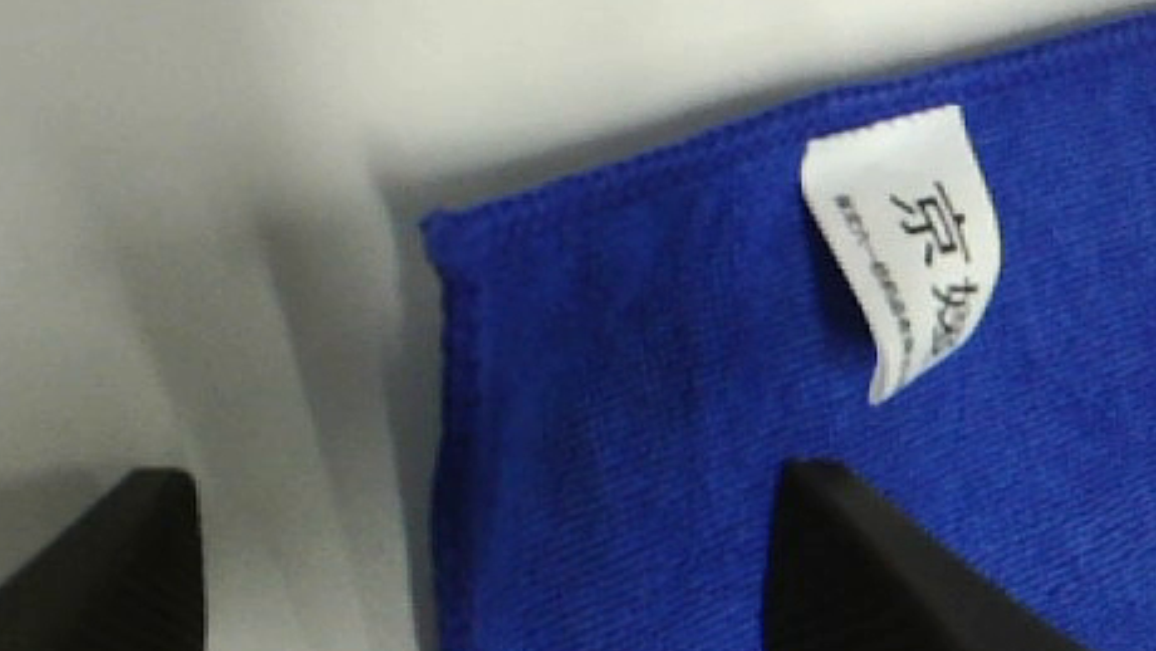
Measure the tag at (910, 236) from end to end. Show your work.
Actual size ~ 3.0 cm
Edges: (873, 124), (949, 353)
Size in the image = sqrt((949 - 873)**2 + (353 - 124)**2) = 241 px
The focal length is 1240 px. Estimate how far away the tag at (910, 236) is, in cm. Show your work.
Depth = focal length * actual size / size in the image = 1240 * 3.0 / 241 = 15.4 cm
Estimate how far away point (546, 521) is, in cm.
14.1
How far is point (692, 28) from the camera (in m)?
0.150
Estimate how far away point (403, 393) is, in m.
0.137
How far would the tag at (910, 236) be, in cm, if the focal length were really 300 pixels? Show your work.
Depth = focal length * actual size / size in the image = 300 * 3.0 / 241 = 3.7 cm
